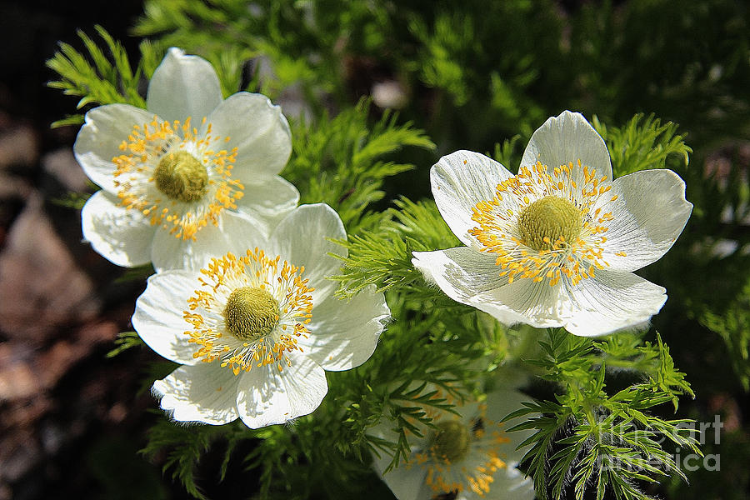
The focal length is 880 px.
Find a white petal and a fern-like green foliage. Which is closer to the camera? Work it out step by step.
White petal: at (490, 287), depth ≈ 16.3 cm
Fern-like green foliage: at (350, 161), depth ≈ 20.1 cm
Comparison: 16.3 < 20.1
Closer to the camera: white petal
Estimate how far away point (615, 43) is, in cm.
23.8
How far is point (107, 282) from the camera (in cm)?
28.7
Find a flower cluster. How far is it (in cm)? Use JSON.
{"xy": [221, 248], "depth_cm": 18.2}
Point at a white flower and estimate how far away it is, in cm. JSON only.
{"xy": [555, 233], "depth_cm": 16.4}
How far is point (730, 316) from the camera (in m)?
0.195
